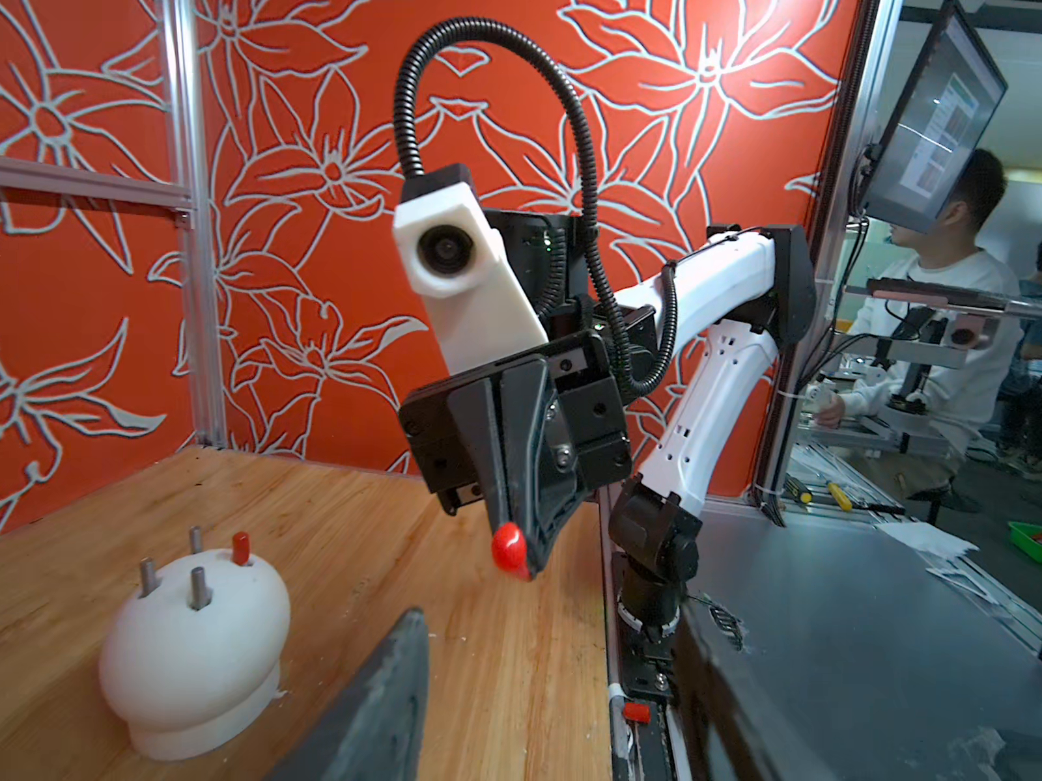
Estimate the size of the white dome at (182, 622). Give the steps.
Actual size ≈ 14.8 cm
Endpoints: (143, 561), (248, 726)
Size in pixels = √((248 - 143)² + (726 - 561)²) = 196 px
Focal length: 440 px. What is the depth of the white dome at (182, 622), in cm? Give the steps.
Distance from the camera = focal length × actual size / size in pixels = 440 × 14.8 / 196 = 33.2 cm
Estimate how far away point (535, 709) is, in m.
0.39
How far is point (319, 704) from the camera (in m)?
0.37
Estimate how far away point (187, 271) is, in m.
0.77
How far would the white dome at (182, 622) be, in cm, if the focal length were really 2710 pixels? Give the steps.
Distance from the camera = focal length × actual size / size in pixels = 2710 × 14.8 / 196 = 204.6 cm
